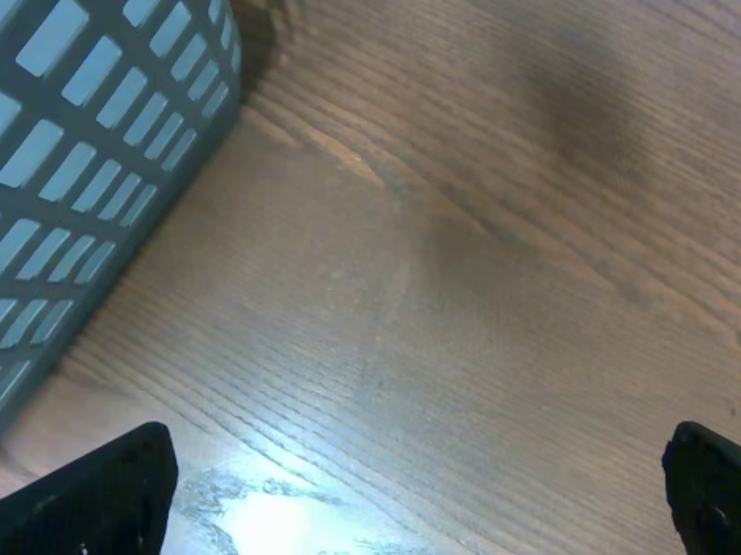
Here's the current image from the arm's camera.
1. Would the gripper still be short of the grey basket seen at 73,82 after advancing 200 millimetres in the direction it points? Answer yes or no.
no
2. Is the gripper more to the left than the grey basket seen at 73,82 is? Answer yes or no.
no
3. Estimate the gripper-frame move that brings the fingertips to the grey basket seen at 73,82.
left 119 millimetres; up 54 millimetres; forward 117 millimetres
